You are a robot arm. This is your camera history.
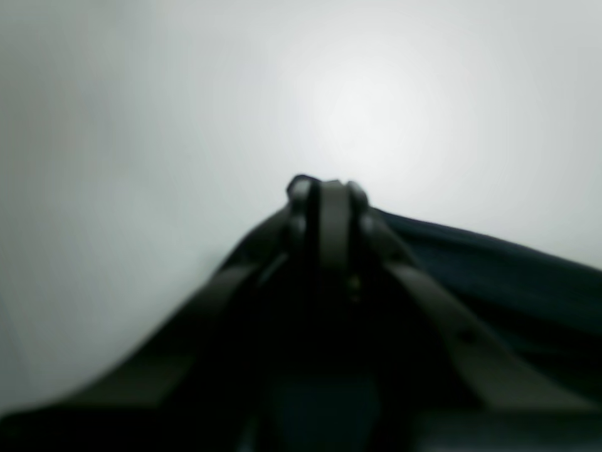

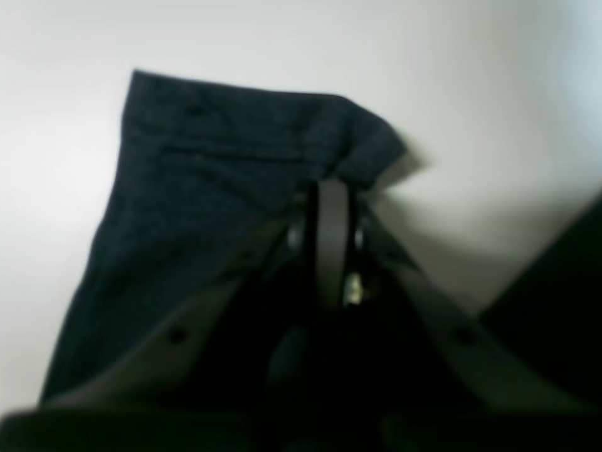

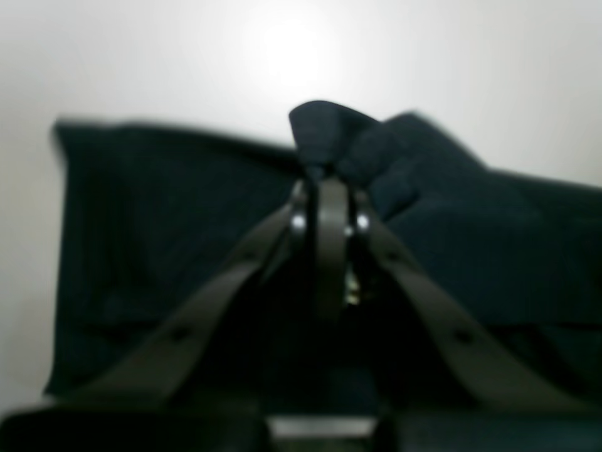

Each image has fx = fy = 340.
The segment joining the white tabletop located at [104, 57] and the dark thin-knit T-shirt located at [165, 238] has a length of 0.110m.
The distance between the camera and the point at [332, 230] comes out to 0.100m.
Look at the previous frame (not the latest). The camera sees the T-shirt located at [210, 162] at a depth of 0.130m.
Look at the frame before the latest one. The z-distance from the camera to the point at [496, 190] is 0.126m.
